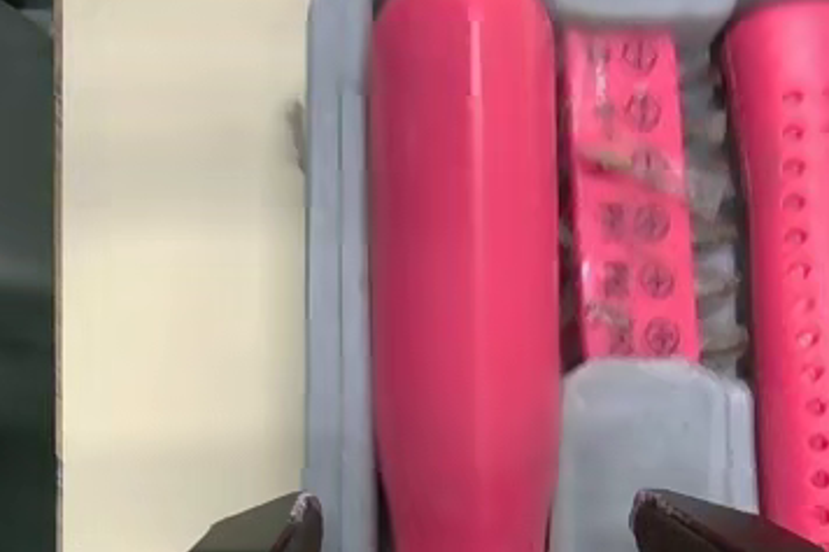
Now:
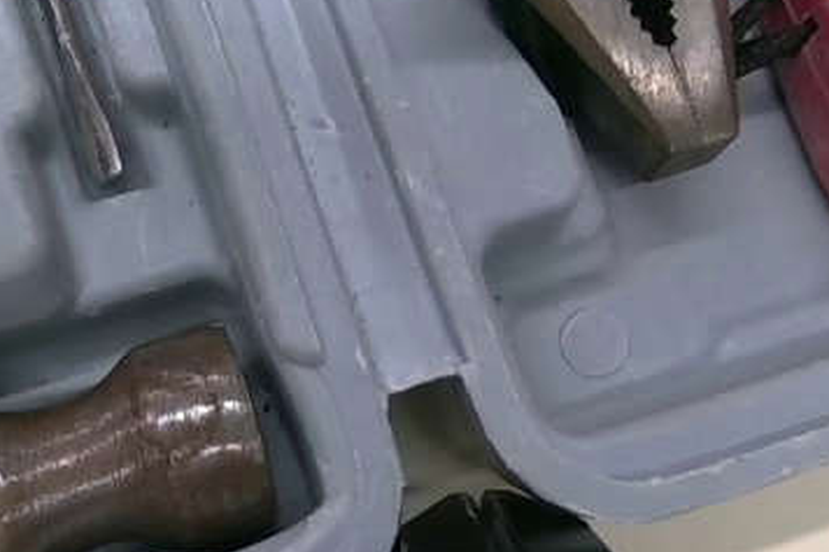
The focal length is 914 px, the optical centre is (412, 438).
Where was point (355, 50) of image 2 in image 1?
out of view
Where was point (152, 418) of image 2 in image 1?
out of view
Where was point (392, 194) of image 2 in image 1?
out of view
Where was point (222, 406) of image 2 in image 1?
out of view
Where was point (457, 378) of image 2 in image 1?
out of view
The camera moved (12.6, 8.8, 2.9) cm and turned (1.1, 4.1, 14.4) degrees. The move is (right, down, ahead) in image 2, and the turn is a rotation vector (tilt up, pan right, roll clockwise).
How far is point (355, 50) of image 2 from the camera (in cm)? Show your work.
In image 1: out of view, so can't triangulate
Estimated depth ≈ 9.1 cm
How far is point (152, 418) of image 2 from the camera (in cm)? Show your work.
In image 1: out of view, so can't triangulate
Estimated depth ≈ 8.4 cm
